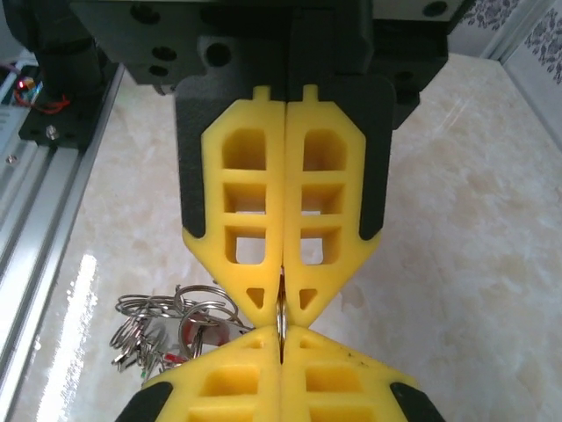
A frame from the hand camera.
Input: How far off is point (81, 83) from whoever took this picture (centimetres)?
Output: 40.4
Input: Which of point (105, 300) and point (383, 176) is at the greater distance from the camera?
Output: point (105, 300)
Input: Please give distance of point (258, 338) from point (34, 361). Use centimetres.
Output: 27.7
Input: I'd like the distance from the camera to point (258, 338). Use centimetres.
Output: 8.3
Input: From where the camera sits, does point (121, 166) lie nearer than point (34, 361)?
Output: No
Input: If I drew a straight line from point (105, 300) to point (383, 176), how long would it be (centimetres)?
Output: 29.5
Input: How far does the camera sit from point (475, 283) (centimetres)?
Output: 39.3
